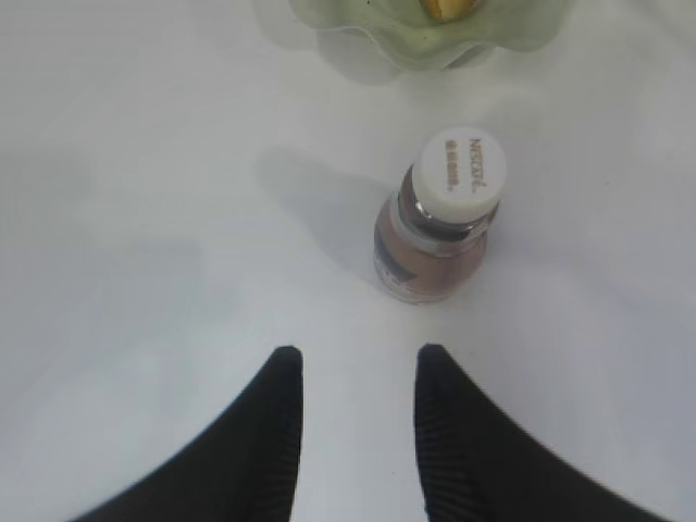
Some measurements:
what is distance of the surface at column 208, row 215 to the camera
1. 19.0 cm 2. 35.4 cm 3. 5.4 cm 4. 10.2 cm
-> 2.
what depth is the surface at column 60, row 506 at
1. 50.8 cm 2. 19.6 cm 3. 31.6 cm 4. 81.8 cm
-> 3.
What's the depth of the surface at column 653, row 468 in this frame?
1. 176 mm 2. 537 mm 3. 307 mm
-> 3.
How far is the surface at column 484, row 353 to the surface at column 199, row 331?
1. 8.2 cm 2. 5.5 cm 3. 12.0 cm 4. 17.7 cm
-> 4.
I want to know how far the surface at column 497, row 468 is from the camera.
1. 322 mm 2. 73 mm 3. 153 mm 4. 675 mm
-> 2.
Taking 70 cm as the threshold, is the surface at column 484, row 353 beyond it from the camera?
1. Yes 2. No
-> 2.
